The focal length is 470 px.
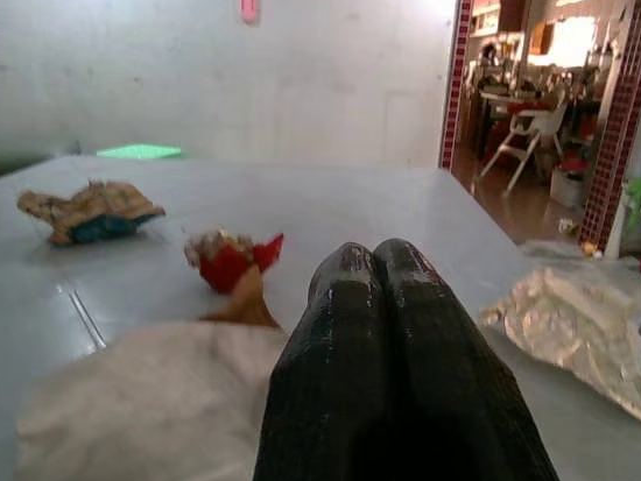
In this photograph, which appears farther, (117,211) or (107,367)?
(117,211)

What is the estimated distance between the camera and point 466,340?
0.066m

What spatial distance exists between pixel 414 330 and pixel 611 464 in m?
0.252

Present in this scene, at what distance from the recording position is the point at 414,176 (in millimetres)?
891

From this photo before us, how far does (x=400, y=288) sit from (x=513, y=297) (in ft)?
1.024

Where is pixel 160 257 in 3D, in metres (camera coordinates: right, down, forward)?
(-0.166, 0.018, 0.495)

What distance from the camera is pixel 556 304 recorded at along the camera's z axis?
13.34 inches

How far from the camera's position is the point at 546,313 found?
1.116ft

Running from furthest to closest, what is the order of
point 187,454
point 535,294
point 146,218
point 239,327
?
point 146,218, point 535,294, point 239,327, point 187,454

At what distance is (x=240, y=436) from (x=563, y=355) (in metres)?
0.216

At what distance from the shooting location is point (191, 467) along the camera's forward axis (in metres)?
0.235

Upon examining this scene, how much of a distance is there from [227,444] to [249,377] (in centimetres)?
4.1

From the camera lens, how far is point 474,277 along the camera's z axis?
0.471 metres

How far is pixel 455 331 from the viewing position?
0.067 meters

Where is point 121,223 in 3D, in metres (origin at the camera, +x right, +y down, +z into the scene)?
(-0.221, -0.020, 0.529)

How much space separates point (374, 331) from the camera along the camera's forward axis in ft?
0.218

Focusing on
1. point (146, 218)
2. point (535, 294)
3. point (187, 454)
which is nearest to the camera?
point (187, 454)

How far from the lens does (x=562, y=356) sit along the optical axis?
0.314m

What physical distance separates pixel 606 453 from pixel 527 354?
0.288 feet

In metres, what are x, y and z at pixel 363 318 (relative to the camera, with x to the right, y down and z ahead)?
(0.006, 0.011, 0.068)

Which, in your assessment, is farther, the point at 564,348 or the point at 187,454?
the point at 564,348

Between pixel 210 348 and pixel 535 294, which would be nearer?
pixel 210 348

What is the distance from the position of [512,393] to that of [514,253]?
51.2 centimetres
